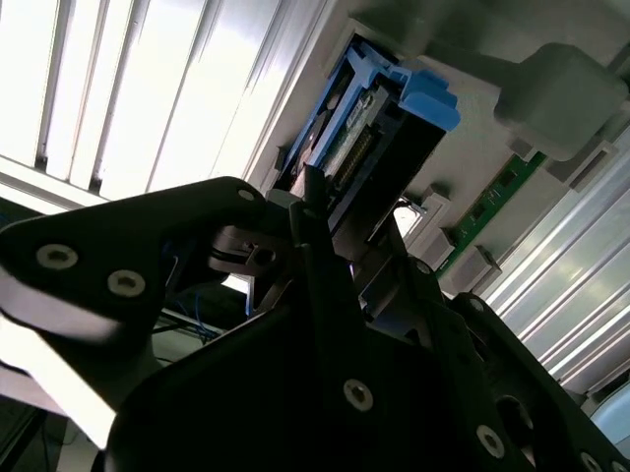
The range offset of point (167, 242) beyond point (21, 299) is 1 inch.
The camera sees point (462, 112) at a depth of 10 inches.
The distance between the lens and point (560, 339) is 15 inches.
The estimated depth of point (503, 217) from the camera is 12 inches.
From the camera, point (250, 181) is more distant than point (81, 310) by 9 inches.
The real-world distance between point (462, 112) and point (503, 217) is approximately 4 inches.
